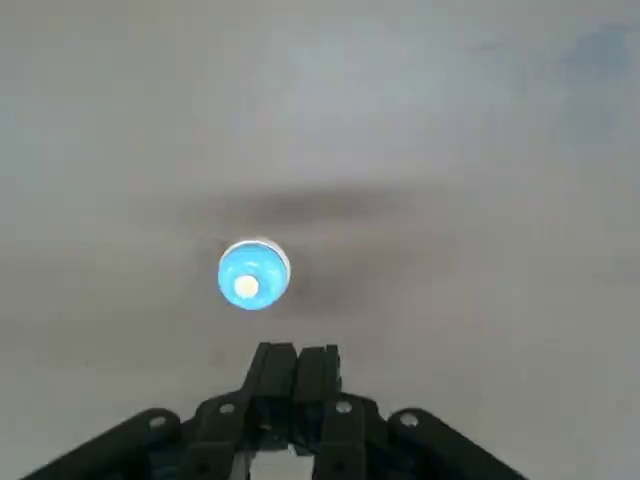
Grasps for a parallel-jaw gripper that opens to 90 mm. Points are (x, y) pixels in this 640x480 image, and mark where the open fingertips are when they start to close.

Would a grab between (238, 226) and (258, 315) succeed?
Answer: Yes

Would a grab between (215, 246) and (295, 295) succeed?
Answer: Yes

